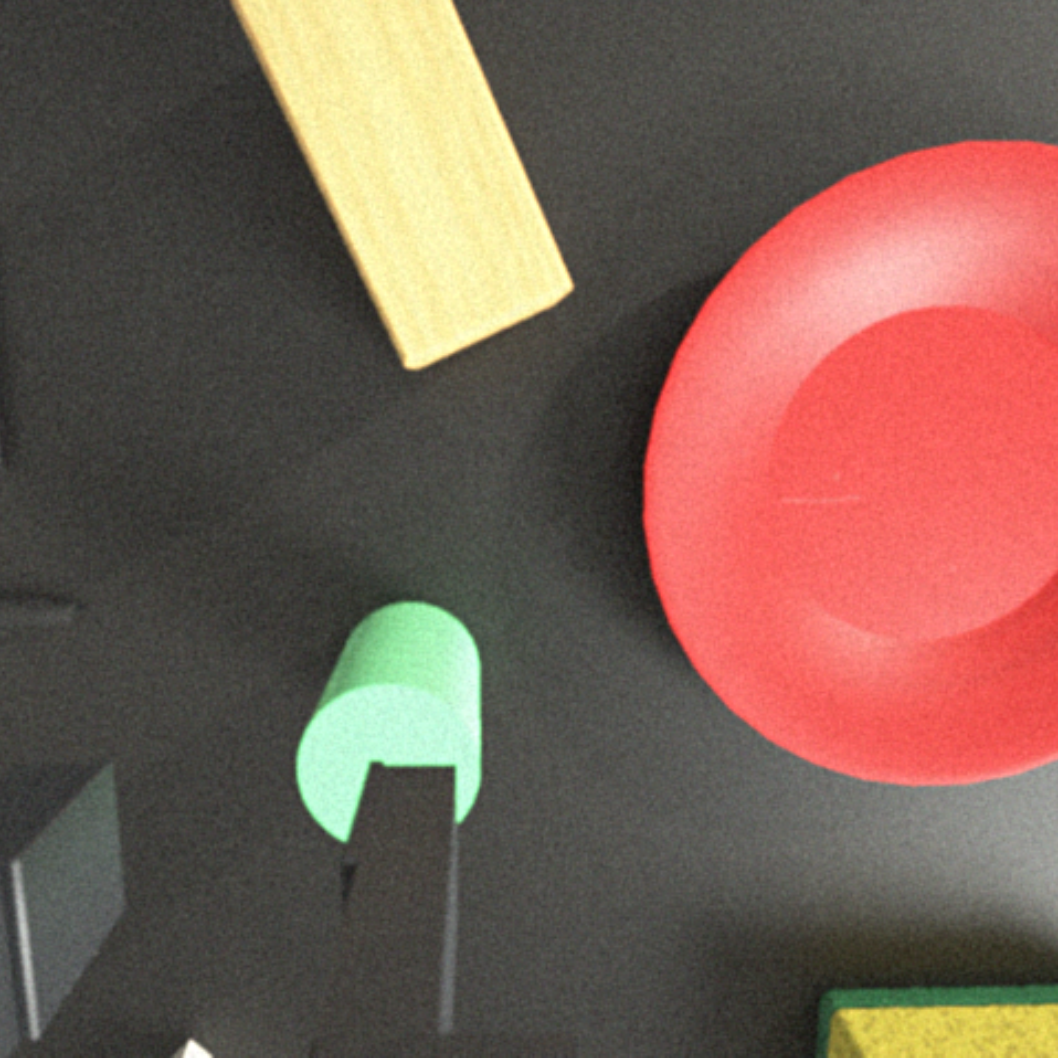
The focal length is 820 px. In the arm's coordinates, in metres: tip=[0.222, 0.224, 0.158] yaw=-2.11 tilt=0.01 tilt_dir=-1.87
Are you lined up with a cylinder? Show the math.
Cylinder: pixel (394, 710)
Where the gripper would land: (342, 637)
Offset right in the picture ≈ 0.018 m
Offset up in the picture ≈ 0.004 m
Picture right, in the arm's axes = (cos(yaw), sin(yaw)) = (cos(-2.11), sin(-2.11)) = (-0.513, -0.858)
Picture up, in the arm's axes = (-sin(yaw), cos(yaw)) = (0.858, -0.513)
Move = offset right × picture right + offset up × picture up = 0.018 × (-0.513, -0.858) + 0.004 × (0.858, -0.513) = (-0.006, -0.017) m
New position = tip + move = (0.222, 0.224) + (-0.006, -0.017) = (0.216, 0.207) m
Length of the move = √((-0.006)² + (-0.017)²) = 0.018 m
Lined up (within 0.02 m)? 0.018 < 0.02, so yes
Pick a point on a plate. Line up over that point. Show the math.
Plate: pixel (944, 464)
Where the gripper would land: (342, 637)
Offset right in the picture ≈ 0.147 m
Offset up in the picture ≈ 0.045 m
Picture right, in the arm's axes = (cos(yaw), sin(yaw)) = (cos(-2.11), sin(-2.11)) = (-0.513, -0.858)
Picture up, in the arm's axes = (-sin(yaw), cos(yaw)) = (0.858, -0.513)
Move = offset right × picture right + offset up × picture up = 0.147 × (-0.513, -0.858) + 0.045 × (0.858, -0.513) = (-0.037, -0.149) m
New position = tip + move = (0.222, 0.224) + (-0.037, -0.149) = (0.185, 0.075) m
Length of the move = √((-0.037)² + (-0.149)²) = 0.154 m
Already lined up (within 0.02 m)? 0.154 ≥ 0.02, so no
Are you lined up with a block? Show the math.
Block: pixel (409, 164)
Where the gripper would land: (342, 637)
Offset right in the picture ≈ 0.020 m
Offset up in the picture ≈ 0.103 m
Picture right, in the arm's axes = (cos(yaw), sin(yaw)) = (cos(-2.11), sin(-2.11)) = (-0.513, -0.858)
Picture up, in the arm's axes = (-sin(yaw), cos(yaw)) = (0.858, -0.513)
Move = offset right × picture right + offset up × picture up = 0.020 × (-0.513, -0.858) + 0.103 × (0.858, -0.513) = (0.078, -0.070) m
New position = tip + move = (0.222, 0.224) + (0.078, -0.070) = (0.300, 0.154) m
Length of the move = √(0.078² + (-0.070)²) = 0.105 m
Lined up (within 0.02 m)? 0.105 ≥ 0.02, so no
